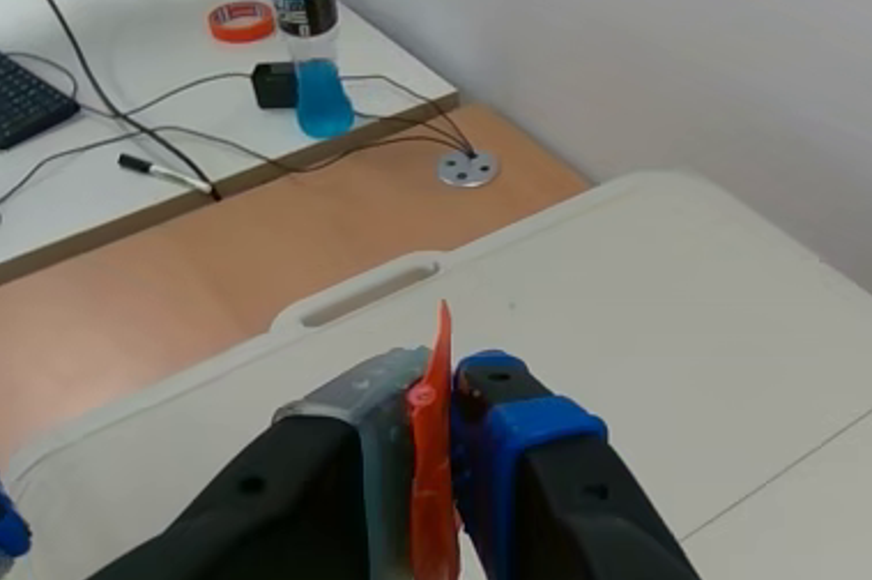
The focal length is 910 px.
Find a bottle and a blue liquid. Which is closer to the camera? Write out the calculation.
Bottle: pixel (307, 8), depth ≈ 99.3 cm
Blue liquid: pixel (323, 111), depth ≈ 111.1 cm
Depths: 99.3 < 111.1
Answer: bottle
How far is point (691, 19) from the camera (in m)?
0.822
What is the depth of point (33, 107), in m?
1.131
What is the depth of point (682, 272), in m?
0.633
